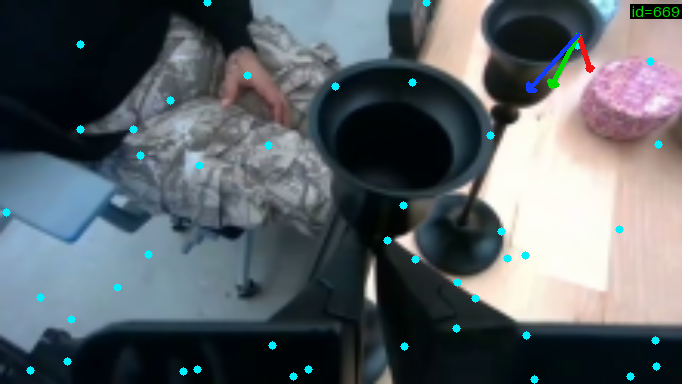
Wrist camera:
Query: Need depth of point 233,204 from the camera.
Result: approx. 54.5 centimetres
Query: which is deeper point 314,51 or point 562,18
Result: point 314,51
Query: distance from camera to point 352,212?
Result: approx. 8.2 centimetres
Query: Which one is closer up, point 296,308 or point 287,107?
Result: point 296,308
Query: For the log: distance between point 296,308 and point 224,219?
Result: approx. 53.5 centimetres
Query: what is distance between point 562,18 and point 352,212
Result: approx. 9.1 centimetres
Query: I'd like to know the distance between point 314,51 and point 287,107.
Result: approx. 10.8 centimetres
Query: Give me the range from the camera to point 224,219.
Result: approx. 56.4 centimetres
